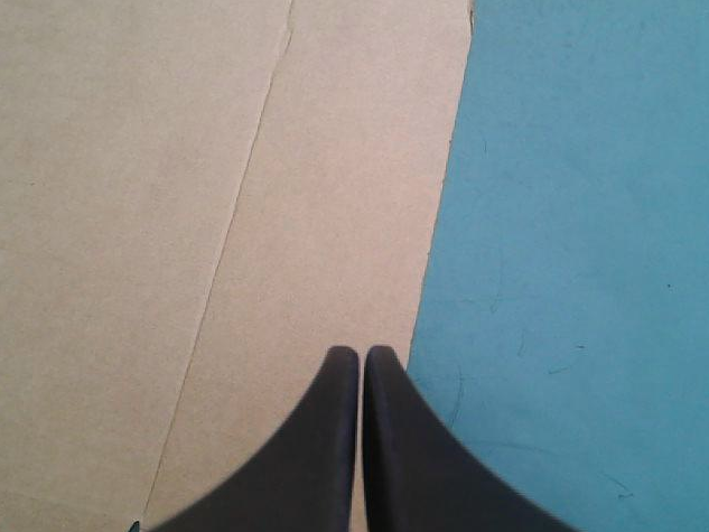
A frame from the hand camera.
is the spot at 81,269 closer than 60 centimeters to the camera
yes
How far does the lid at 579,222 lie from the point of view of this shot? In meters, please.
0.271 meters from the camera.
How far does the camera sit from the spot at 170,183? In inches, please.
Depth: 10.8 inches.
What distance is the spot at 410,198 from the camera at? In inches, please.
10.8 inches, roughly.
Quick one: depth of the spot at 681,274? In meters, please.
0.266 meters or so.
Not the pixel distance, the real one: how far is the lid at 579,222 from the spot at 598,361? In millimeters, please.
roughly 66 millimeters
